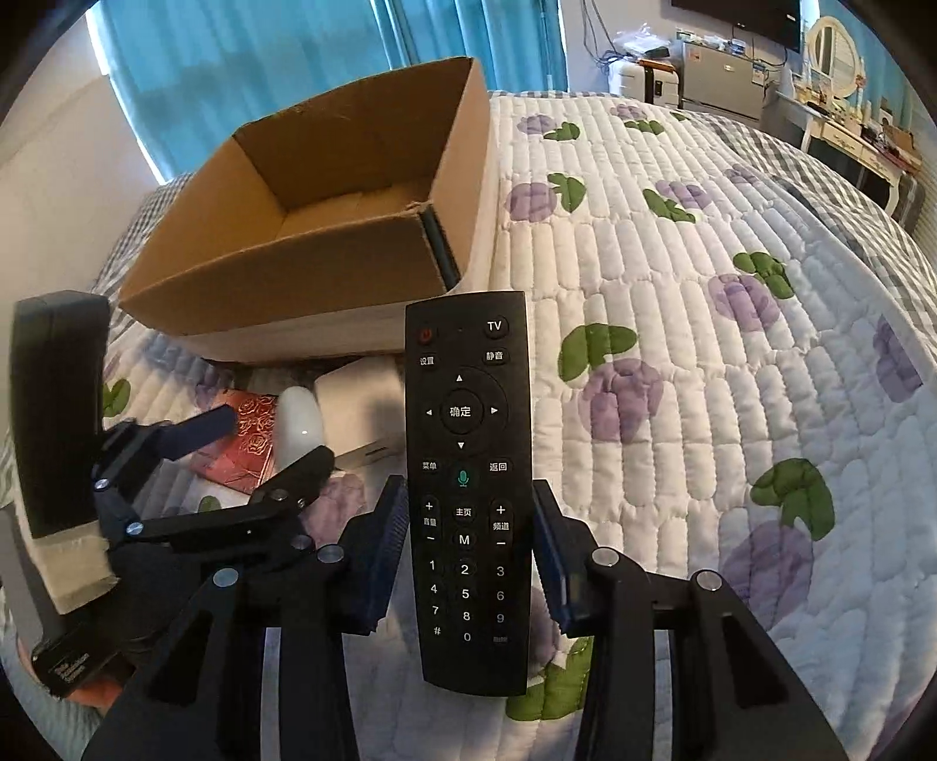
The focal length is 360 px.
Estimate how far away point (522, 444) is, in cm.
10.4
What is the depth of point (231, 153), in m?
0.200
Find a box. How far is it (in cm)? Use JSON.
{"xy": [359, 397], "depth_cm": 17.6}
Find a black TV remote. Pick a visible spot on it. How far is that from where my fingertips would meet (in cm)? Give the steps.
Where the fingertips would meet: pixel (471, 493), depth ~ 12.9 cm
Black TV remote: pixel (469, 474), depth ~ 10.6 cm
Ahead = object depth - fingertip depth = 10.6 - 12.9 = -2.3 cm
Right of the fingertips ~ -0.1 cm
Down from the fingertips ~ -1.2 cm
Total distance = sqrt(ahead**2 + right**2 + down**2) = sqrt((-2.3)**2 + (-0.1)**2 + (-1.2)**2) = 2.6 cm
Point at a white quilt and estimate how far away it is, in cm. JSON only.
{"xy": [737, 405], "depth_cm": 12.7}
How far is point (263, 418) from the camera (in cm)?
20.0
